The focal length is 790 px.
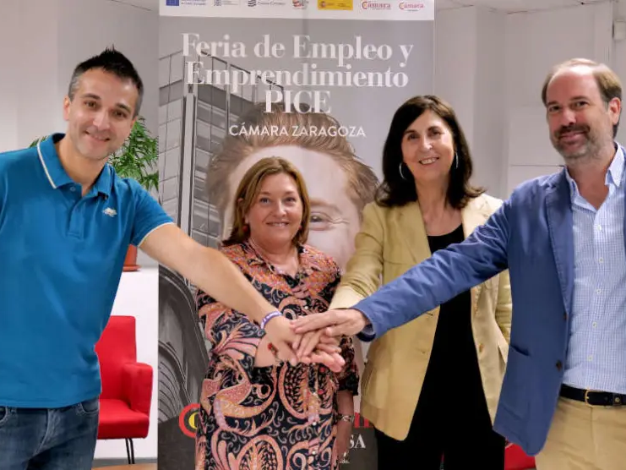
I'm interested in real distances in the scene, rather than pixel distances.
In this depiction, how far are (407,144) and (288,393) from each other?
92 centimetres

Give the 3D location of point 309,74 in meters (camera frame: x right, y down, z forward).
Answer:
(-0.01, -0.60, 2.96)

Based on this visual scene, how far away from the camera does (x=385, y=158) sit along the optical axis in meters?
2.78

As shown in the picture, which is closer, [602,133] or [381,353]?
[602,133]

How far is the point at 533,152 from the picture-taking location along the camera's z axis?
7.00 m

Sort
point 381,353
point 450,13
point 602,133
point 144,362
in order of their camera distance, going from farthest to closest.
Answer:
point 450,13, point 144,362, point 381,353, point 602,133

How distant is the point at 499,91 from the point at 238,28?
5192mm

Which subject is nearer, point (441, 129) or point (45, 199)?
point (45, 199)

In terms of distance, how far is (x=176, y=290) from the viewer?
301cm

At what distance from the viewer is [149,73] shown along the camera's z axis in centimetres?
710

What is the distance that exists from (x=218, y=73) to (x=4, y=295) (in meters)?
1.18

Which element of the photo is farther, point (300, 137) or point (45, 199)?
point (300, 137)

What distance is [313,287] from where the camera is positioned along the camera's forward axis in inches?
104

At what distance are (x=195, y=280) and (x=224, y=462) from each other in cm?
58

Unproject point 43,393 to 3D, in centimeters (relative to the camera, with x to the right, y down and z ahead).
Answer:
(-73, 43, 218)

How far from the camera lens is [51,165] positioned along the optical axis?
2250mm

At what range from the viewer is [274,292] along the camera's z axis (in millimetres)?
2562

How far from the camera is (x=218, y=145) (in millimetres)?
2945

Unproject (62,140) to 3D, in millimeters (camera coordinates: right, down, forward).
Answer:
(-728, -274, 2346)

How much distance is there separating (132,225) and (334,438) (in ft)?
3.13

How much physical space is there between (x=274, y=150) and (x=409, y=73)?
1.91 ft

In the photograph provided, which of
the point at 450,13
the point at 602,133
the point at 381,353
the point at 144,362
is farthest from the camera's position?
the point at 450,13

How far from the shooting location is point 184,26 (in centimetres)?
293
